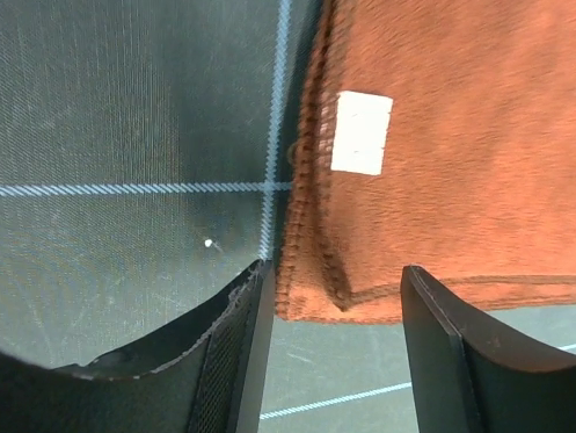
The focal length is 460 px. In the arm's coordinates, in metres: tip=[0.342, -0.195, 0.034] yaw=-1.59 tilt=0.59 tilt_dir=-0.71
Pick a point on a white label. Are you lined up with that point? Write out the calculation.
White label: at (363, 114)
Going straight down, the gripper lands at: (322, 255)
Error right in the picture ≈ 0.016 m
Error up in the picture ≈ 0.048 m
Picture right, in the arm's axes = (cos(yaw), sin(yaw)) = (cos(-1.59), sin(-1.59)) = (-0.019, -1.000)
Picture up, in the arm's axes = (-sin(yaw), cos(yaw)) = (1.000, -0.019)
Move = error right · picture right + error up · picture up = 0.016 · (-0.019, -1.000) + 0.048 · (1.000, -0.019) = (0.048, -0.017) m
Goal = tip + move = (0.342, -0.195) + (0.048, -0.017) = (0.390, -0.212) m
Length of the move = √(0.048² + (-0.017)²) = 0.051 m
Lined up (within 0.02 m)? 0.051 ≥ 0.02, so no
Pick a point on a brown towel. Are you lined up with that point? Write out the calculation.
Brown towel: at (546, 65)
Going straight down, the gripper lands at: (322, 255)
Error right in the picture ≈ 0.094 m
Error up in the picture ≈ 0.060 m
Picture right, in the arm's axes = (cos(yaw), sin(yaw)) = (cos(-1.59), sin(-1.59)) = (-0.019, -1.000)
Picture up, in the arm's axes = (-sin(yaw), cos(yaw)) = (1.000, -0.019)
Move = error right · picture right + error up · picture up = 0.094 · (-0.019, -1.000) + 0.060 · (1.000, -0.019) = (0.058, -0.095) m
Goal = tip + move = (0.342, -0.195) + (0.058, -0.095) = (0.400, -0.290) m
Length of the move = √(0.058² + (-0.095)²) = 0.111 m
Lined up (within 0.02 m)? 0.111 ≥ 0.02, so no
